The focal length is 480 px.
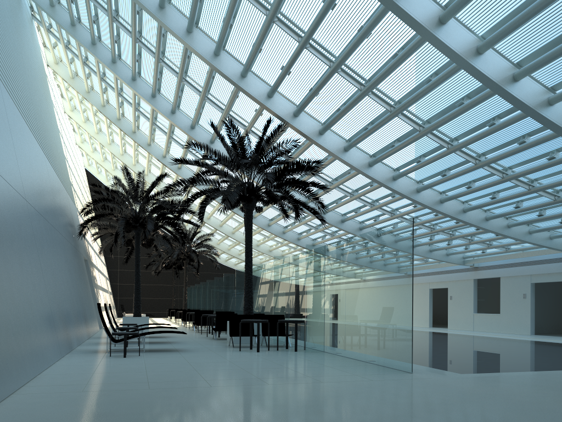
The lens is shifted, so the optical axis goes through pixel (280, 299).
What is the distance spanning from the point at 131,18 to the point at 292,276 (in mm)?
9639

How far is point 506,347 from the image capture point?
14446 mm

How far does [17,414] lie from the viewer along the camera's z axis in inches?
188

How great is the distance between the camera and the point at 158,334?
18436 millimetres

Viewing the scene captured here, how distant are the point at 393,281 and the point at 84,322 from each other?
1087cm

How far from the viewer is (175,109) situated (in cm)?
1924

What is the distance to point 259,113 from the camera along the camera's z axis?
15.7 meters

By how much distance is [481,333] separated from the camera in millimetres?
21484

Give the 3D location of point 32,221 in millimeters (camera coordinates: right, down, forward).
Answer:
(-5130, -1615, 9863)

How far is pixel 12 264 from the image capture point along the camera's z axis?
7372 millimetres

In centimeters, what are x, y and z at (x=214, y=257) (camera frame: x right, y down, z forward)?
(-483, -309, 3468)

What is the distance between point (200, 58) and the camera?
14091 millimetres

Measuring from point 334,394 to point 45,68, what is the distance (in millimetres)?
22873

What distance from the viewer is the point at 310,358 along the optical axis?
33.9ft

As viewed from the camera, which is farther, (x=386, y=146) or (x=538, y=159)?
(x=386, y=146)

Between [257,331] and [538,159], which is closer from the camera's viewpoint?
[257,331]

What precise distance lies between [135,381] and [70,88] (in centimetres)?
2618

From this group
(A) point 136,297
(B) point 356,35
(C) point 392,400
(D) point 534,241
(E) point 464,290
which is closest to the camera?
(C) point 392,400

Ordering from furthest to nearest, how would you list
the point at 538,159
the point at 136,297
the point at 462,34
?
the point at 136,297 > the point at 538,159 > the point at 462,34

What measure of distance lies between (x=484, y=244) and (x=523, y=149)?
9422 millimetres

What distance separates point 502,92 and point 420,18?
2.23m

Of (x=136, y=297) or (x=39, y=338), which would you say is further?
(x=136, y=297)

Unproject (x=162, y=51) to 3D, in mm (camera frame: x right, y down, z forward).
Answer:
(-4084, -8581, 16524)
